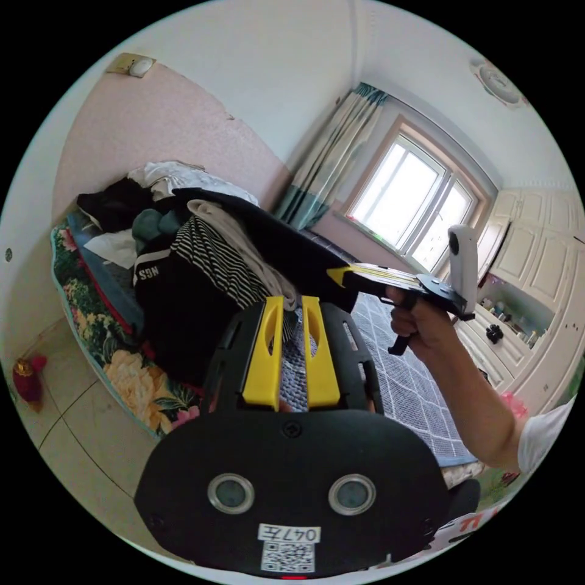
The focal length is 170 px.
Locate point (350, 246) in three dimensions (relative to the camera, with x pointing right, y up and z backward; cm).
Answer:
(71.9, 64.4, -205.5)

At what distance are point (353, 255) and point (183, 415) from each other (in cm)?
223.6

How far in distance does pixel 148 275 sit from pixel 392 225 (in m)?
2.50

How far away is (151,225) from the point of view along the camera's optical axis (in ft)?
0.66

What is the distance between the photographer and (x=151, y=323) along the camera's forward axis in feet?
0.57

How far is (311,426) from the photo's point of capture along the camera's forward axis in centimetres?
4.7

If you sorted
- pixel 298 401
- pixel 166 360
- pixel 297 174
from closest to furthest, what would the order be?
pixel 166 360 → pixel 298 401 → pixel 297 174

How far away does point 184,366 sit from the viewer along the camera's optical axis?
18.3 cm

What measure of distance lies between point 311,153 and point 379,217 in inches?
46.07

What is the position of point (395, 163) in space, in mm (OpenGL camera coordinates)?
(1289, 1690, -1545)

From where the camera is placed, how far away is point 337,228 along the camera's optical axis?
2.01 meters

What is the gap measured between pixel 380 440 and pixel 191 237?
255 mm

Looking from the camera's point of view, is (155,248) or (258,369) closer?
(258,369)

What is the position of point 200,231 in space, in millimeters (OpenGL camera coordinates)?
(-129, 90, -206)

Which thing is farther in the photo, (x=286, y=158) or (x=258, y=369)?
(x=286, y=158)

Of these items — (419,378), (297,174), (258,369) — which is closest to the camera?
(258,369)

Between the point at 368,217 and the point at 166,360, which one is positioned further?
the point at 368,217

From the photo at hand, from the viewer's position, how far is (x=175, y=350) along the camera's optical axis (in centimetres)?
17.9

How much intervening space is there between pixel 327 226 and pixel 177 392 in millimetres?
2186

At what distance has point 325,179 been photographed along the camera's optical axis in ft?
5.20

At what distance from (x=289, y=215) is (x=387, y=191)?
132.5cm

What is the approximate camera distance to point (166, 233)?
20.5cm

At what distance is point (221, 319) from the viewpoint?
0.20 metres
